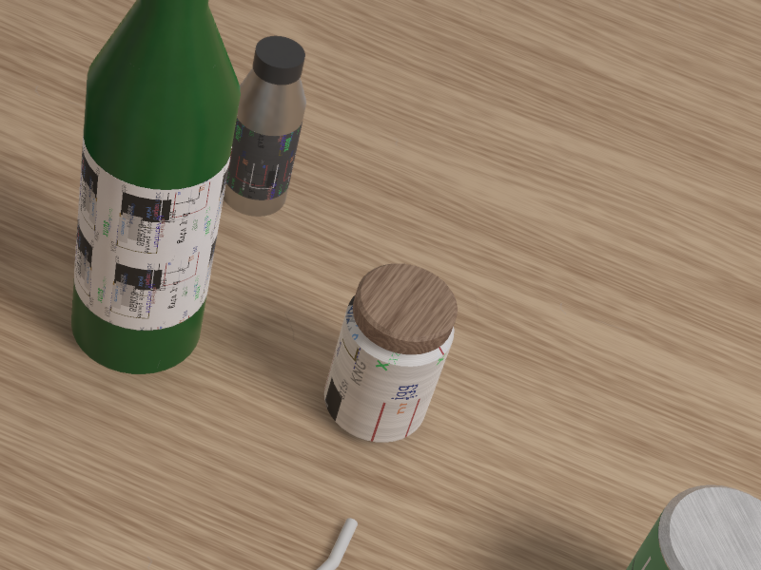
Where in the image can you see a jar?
[390,352]

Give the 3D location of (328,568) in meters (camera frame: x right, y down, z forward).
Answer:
(-0.027, 0.150, 0.756)

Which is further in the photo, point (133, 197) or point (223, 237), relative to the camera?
point (223, 237)

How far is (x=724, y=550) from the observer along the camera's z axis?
0.686 metres

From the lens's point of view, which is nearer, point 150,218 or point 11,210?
point 150,218

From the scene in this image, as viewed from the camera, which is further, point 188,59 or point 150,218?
point 150,218

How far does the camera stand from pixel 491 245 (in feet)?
3.124

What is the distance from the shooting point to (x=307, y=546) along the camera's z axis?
0.770 meters

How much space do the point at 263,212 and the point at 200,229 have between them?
0.175m

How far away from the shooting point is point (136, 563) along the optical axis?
29.22 inches

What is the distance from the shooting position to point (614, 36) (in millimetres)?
1139

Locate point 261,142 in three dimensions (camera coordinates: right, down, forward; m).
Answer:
(-0.073, -0.088, 0.879)

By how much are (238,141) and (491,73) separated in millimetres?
263

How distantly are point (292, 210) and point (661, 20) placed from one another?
0.404m

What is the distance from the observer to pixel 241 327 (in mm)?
862

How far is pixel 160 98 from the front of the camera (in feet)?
2.231

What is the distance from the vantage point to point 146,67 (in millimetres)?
675

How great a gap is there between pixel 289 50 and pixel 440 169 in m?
0.177
